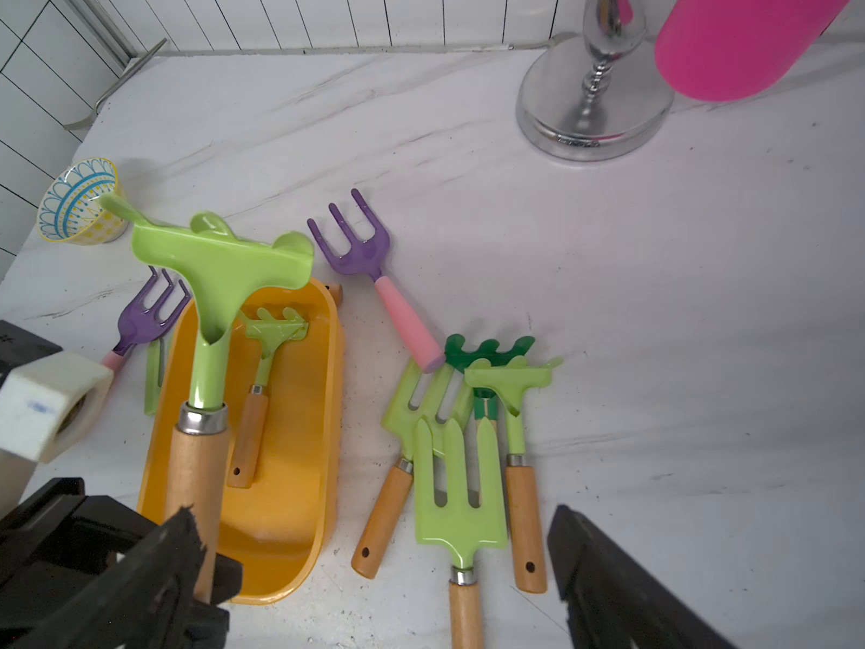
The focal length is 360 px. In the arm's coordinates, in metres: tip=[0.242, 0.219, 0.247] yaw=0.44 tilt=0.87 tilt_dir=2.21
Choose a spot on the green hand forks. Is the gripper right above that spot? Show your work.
Green hand forks: at (458, 493)
Spot straight below the gripper: (444, 499)
Offset right in the picture ≈ 0.012 m
Offset up in the picture ≈ 0.004 m
Picture right, in the arm's axes = (cos(yaw), sin(yaw)) = (cos(0.44), sin(0.44)) = (0.905, 0.426)
Picture up, in the arm's axes = (-sin(yaw), cos(yaw)) = (-0.426, 0.905)
Move = offset right × picture right + offset up × picture up = 0.012 × (0.905, 0.426) + 0.004 × (-0.426, 0.905) = (0.009, 0.009) m
Target = tip + move = (0.242, 0.219) + (0.009, 0.009) = (0.251, 0.228) m
Distance to move = √(0.009² + 0.009²) = 0.013 m
Lined up (within 0.02 m)? 0.013 < 0.02, so yes
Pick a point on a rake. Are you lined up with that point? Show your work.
Rake: at (217, 269)
Spot straight below the gripper: (444, 499)
Offset right in the picture ≈ -0.075 m
Offset up in the picture ≈ 0.089 m
Picture right, in the arm's axes = (cos(yaw), sin(yaw)) = (cos(0.44), sin(0.44)) = (0.905, 0.426)
Picture up, in the arm's axes = (-sin(yaw), cos(yaw)) = (-0.426, 0.905)
Move = offset right × picture right + offset up × picture up = -0.075 × (0.905, 0.426) + 0.089 × (-0.426, 0.905) = (-0.106, 0.049) m
Target = tip + move = (0.242, 0.219) + (-0.106, 0.049) = (0.136, 0.268) m
Distance to move = √((-0.106)² + 0.049²) = 0.117 m
Lined up (within 0.02 m)? 0.117 ≥ 0.02, so no
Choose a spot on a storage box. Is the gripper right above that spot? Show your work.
Storage box: at (331, 393)
Spot straight below the gripper: (444, 499)
Offset right in the picture ≈ -0.083 m
Offset up in the picture ≈ 0.073 m
Picture right, in the arm's axes = (cos(yaw), sin(yaw)) = (cos(0.44), sin(0.44)) = (0.905, 0.426)
Picture up, in the arm's axes = (-sin(yaw), cos(yaw)) = (-0.426, 0.905)
Move = offset right × picture right + offset up × picture up = -0.083 × (0.905, 0.426) + 0.073 × (-0.426, 0.905) = (-0.106, 0.031) m
Target = tip + move = (0.242, 0.219) + (-0.106, 0.031) = (0.136, 0.250) m
Distance to move = √((-0.106)² + 0.031²) = 0.110 m
Lined up (within 0.02 m)? 0.110 ≥ 0.02, so no
